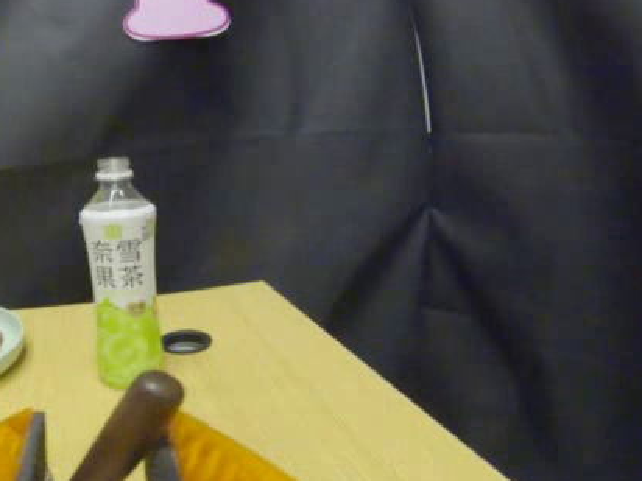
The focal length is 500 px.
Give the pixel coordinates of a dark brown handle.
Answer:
(123, 444)

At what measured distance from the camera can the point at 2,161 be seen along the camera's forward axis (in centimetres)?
58.5

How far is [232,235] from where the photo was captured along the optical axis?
30.97 inches

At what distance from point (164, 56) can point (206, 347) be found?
489 millimetres

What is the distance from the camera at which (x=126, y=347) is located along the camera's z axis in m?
0.375

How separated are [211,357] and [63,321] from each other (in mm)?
192

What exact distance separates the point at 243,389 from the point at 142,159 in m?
0.446

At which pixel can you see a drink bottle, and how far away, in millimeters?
[119,280], 358 millimeters

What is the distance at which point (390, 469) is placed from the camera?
307mm

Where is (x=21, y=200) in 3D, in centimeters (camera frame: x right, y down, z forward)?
(-41.5, -6.5, 61.0)

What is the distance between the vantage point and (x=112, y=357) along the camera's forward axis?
1.234 feet

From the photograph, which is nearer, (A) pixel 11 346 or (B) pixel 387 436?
(B) pixel 387 436

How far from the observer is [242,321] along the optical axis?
1.781 feet

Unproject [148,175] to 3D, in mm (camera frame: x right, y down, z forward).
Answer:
(-250, -111, 699)

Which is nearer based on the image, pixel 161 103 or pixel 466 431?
pixel 161 103

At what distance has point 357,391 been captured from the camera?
405mm

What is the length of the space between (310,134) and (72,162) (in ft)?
1.249

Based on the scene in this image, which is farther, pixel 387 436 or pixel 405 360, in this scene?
pixel 405 360

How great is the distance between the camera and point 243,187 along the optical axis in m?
0.777
